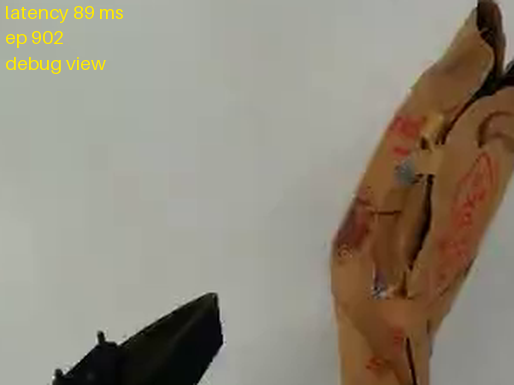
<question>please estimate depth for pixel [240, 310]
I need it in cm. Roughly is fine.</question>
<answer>roughly 69 cm</answer>
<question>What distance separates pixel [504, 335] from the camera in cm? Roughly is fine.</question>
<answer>roughly 57 cm</answer>
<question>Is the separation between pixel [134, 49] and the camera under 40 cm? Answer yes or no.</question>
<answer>no</answer>
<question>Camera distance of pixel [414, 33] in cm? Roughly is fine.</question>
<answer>roughly 60 cm</answer>
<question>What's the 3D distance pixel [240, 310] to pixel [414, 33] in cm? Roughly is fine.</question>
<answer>roughly 51 cm</answer>
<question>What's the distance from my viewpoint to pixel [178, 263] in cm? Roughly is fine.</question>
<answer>roughly 72 cm</answer>
